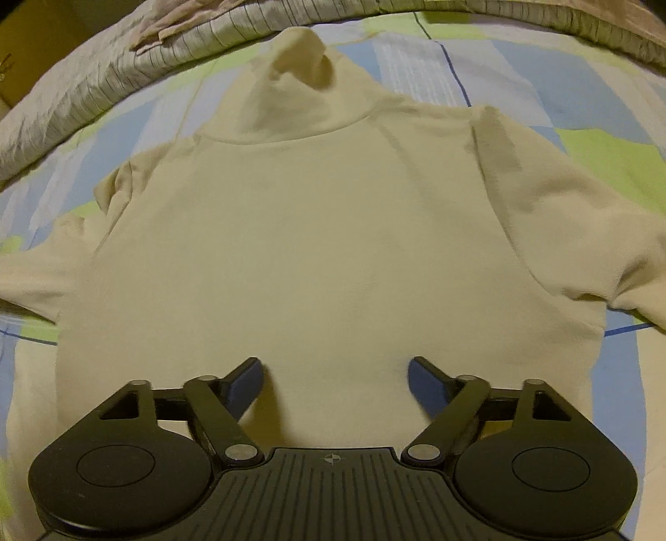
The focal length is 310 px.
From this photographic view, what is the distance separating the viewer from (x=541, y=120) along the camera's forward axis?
16.0 cm

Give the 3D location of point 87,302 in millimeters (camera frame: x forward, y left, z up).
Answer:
(183, 182, -10)

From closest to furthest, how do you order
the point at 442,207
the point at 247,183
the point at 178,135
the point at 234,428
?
the point at 234,428, the point at 442,207, the point at 247,183, the point at 178,135

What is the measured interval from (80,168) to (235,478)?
0.41m

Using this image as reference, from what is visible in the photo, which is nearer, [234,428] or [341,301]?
[234,428]

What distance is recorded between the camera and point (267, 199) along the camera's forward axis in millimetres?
174

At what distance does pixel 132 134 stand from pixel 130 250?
175mm

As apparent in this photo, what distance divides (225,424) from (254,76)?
233 mm

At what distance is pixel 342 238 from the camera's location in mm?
154

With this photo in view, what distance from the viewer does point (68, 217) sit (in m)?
0.23

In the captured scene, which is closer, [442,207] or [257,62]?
[442,207]

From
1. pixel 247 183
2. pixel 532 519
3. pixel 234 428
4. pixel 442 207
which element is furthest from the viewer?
pixel 247 183

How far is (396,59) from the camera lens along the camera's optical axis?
0.21m

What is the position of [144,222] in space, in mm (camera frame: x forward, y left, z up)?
(195, 135, 49)

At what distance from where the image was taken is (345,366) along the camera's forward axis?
13.3 cm

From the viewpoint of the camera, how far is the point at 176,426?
0.12 meters

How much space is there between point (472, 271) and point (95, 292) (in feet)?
0.80

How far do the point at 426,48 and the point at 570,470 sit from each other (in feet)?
1.01

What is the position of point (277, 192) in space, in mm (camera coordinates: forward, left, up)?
(174, 30, 57)

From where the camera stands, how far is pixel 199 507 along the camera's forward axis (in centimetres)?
4.1

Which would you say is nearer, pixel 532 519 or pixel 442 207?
pixel 532 519

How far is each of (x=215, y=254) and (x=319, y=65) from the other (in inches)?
6.78

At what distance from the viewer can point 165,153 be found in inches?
8.58
